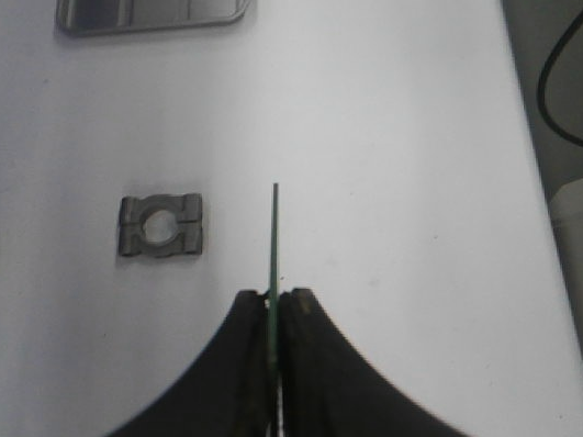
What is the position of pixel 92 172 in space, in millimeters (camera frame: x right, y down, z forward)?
(-136, -31, 364)

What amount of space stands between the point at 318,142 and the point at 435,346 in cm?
14.8

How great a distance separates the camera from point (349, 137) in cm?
36.2

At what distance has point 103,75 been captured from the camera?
38.9 centimetres

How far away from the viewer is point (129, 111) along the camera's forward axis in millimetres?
378

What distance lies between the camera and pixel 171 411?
0.070m

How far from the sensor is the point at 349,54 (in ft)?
1.256

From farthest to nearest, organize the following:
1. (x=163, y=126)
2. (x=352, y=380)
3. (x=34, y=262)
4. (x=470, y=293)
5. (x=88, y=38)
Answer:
(x=88, y=38) → (x=163, y=126) → (x=34, y=262) → (x=470, y=293) → (x=352, y=380)

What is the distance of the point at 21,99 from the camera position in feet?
1.267

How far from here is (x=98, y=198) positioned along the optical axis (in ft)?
1.175

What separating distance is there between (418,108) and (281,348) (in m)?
0.290

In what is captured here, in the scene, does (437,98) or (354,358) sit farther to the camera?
(437,98)

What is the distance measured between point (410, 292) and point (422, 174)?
0.078 m

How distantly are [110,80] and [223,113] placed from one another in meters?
0.090

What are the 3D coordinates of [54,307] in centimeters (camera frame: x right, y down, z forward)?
(-14.9, 5.6, 33.6)

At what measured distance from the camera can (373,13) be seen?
0.393 m

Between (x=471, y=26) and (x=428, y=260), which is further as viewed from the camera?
(x=471, y=26)

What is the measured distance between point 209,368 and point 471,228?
28.3 centimetres

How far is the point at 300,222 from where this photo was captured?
0.346 m

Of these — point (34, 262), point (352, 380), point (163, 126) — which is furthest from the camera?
point (163, 126)

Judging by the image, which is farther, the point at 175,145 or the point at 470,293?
the point at 175,145

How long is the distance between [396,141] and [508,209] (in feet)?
0.266

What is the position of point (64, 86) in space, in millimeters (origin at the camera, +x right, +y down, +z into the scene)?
(-166, -97, 388)
